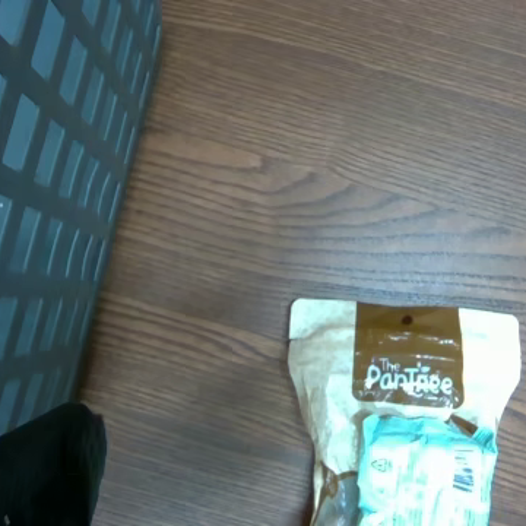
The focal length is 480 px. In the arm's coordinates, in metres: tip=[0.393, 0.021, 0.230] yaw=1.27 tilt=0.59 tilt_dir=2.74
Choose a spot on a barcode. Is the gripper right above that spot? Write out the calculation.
Barcode: at (463, 479)
Going straight down, the gripper lands at: (300, 358)
Offset right in the picture ≈ 0.093 m
Offset up in the picture ≈ -0.064 m
Picture right, in the arm's axes = (cos(yaw), sin(yaw)) = (cos(1.27), sin(1.27)) = (0.296, 0.955)
Picture up, in the arm's axes = (-sin(yaw), cos(yaw)) = (-0.955, 0.296)
Move = offset right · picture right + offset up · picture up = 0.093 · (0.296, 0.955) + (-0.064) · (-0.955, 0.296) = (0.089, 0.070) m
Target = tip + move = (0.393, 0.021) + (0.089, 0.070) = (0.482, 0.091) m
Distance to move = √(0.089² + 0.070²) = 0.113 m
Lined up (within 0.02 m)? 0.113 ≥ 0.02, so no
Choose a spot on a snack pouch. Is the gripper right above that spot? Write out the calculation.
Snack pouch: at (405, 371)
Going straight down, the gripper lands at: (300, 358)
Offset right in the picture ≈ 0.065 m
Offset up in the picture ≈ -0.006 m
Picture right, in the arm's axes = (cos(yaw), sin(yaw)) = (cos(1.27), sin(1.27)) = (0.296, 0.955)
Picture up, in the arm's axes = (-sin(yaw), cos(yaw)) = (-0.955, 0.296)
Move = offset right · picture right + offset up · picture up = 0.065 · (0.296, 0.955) + (-0.006) · (-0.955, 0.296) = (0.025, 0.060) m
Target = tip + move = (0.393, 0.021) + (0.025, 0.060) = (0.418, 0.081) m
Distance to move = √(0.025² + 0.060²) = 0.065 m
Lined up (within 0.02 m)? 0.065 ≥ 0.02, so no
